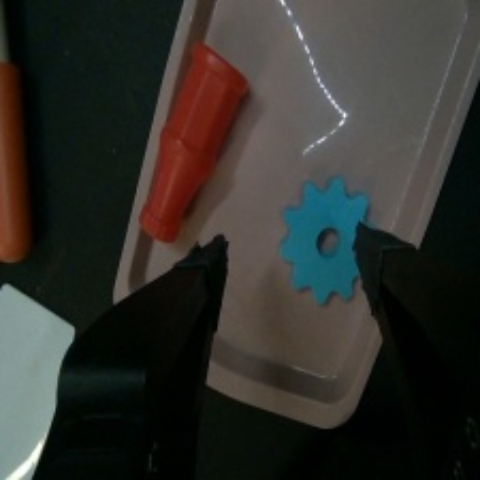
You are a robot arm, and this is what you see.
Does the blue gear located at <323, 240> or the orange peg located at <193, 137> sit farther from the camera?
the blue gear
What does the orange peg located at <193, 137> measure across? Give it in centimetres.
2.8 centimetres
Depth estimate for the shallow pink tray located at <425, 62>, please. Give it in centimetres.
18.0 centimetres
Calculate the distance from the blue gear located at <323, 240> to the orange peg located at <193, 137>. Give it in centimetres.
8.4 centimetres
